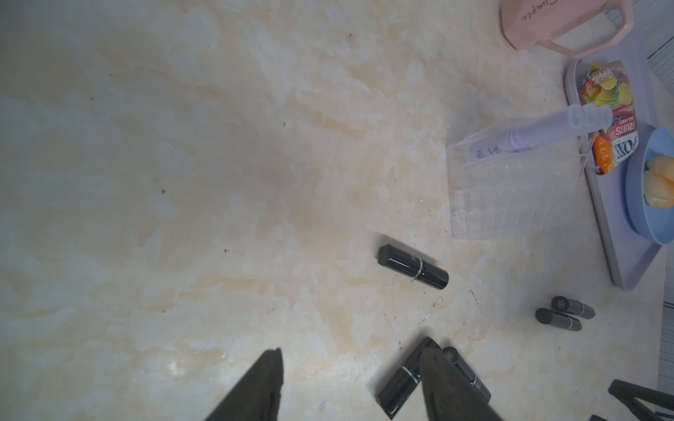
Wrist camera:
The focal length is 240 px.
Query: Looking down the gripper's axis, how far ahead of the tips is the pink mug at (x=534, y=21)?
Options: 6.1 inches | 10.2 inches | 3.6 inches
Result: 10.2 inches
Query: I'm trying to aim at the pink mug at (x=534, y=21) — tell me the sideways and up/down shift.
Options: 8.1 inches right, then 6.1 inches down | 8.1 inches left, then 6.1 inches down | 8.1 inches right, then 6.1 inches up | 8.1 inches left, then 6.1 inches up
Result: 8.1 inches right, then 6.1 inches up
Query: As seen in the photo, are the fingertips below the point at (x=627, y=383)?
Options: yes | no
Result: no
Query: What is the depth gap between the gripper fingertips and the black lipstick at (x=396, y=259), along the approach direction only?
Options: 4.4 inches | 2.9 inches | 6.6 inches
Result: 4.4 inches
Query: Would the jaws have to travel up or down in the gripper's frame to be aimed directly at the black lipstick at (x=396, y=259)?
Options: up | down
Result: down
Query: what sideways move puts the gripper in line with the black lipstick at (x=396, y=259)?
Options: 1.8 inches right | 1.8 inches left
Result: 1.8 inches right
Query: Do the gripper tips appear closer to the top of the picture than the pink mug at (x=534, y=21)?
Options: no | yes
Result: no
